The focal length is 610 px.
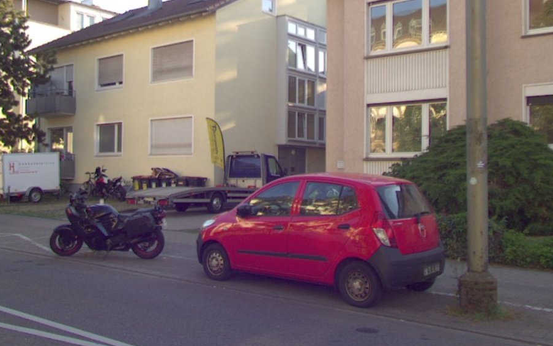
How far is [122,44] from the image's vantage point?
27.8 metres

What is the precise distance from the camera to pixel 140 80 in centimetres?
2706

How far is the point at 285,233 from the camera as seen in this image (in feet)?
25.8

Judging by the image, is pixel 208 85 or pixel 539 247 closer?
pixel 539 247

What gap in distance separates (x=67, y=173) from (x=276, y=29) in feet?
40.6

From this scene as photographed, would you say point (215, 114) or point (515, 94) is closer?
point (515, 94)

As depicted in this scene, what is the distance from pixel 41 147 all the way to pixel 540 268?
90.2 ft

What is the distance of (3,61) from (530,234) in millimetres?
19985

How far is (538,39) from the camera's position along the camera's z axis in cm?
1729

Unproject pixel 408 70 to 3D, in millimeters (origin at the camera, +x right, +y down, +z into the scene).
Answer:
(3847, -2955, 18369)

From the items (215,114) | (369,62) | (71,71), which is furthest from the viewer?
(71,71)

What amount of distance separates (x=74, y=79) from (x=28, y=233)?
651 inches

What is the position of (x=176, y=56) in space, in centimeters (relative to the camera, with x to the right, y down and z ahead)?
(-432, -490, 2582)

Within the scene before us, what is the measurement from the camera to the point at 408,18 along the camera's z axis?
831 inches

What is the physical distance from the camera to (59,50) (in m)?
30.5

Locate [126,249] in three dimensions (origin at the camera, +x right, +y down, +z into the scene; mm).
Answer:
(-2653, 1310, 10594)

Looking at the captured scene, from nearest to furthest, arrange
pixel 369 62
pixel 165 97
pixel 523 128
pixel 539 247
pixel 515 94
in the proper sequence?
pixel 539 247, pixel 523 128, pixel 515 94, pixel 369 62, pixel 165 97

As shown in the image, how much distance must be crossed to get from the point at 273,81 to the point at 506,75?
1187cm

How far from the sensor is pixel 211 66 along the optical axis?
24.5 m

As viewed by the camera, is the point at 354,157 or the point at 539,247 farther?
the point at 354,157

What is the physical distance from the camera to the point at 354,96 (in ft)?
63.6

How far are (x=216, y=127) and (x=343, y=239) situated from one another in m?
15.2

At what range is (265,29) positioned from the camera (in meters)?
27.0
